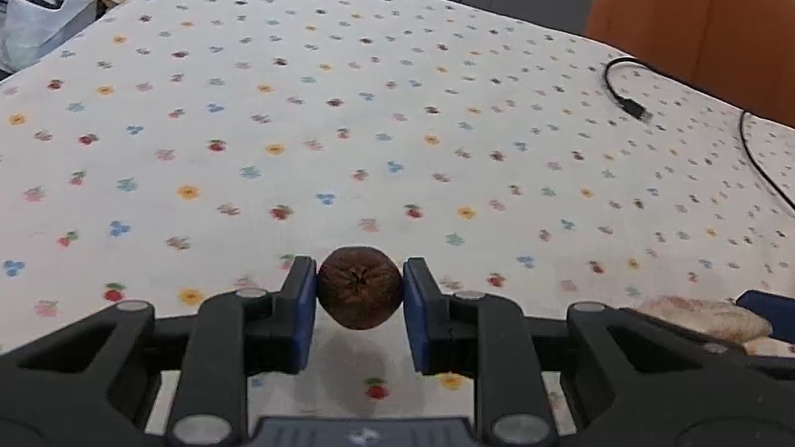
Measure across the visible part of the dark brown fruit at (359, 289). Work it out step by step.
Real size ≈ 2.2 cm
Endpoints: (359, 246), (359, 329)
Size in the image = 329 - 246 = 83 px
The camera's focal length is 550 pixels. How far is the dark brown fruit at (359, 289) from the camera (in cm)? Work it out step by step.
Distance from the camera = focal length × real size / size in the image = 550 × 2.2 / 83 = 14.6 cm
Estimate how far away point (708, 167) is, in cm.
33.5
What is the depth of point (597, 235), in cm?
24.3
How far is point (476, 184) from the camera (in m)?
0.25
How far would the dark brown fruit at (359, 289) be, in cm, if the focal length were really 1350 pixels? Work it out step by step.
Distance from the camera = focal length × real size / size in the image = 1350 × 2.2 / 83 = 35.8 cm
